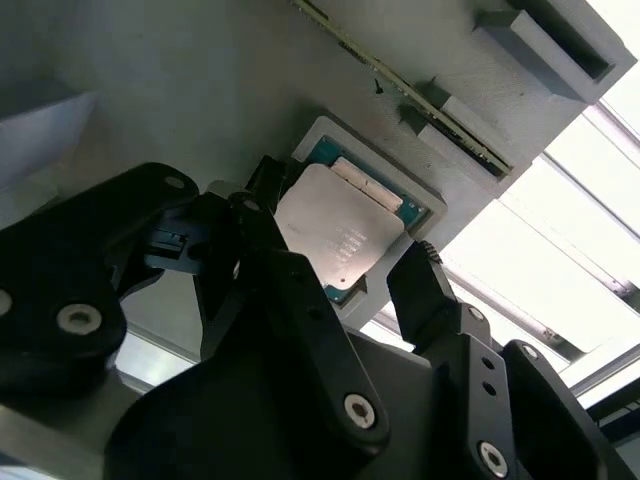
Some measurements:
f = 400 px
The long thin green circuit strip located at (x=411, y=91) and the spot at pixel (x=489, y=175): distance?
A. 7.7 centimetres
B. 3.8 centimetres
B. 3.8 centimetres
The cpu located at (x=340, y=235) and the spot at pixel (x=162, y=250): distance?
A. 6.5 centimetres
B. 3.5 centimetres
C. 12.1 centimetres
A. 6.5 centimetres
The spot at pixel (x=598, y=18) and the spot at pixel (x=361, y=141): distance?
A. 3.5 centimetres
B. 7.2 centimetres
B. 7.2 centimetres
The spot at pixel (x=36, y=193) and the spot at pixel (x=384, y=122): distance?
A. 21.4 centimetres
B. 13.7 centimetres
B. 13.7 centimetres
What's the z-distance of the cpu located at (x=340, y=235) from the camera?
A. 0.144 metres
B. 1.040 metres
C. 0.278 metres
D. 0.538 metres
A. 0.144 metres
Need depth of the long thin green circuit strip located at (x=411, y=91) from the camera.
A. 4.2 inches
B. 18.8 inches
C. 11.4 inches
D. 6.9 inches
A. 4.2 inches
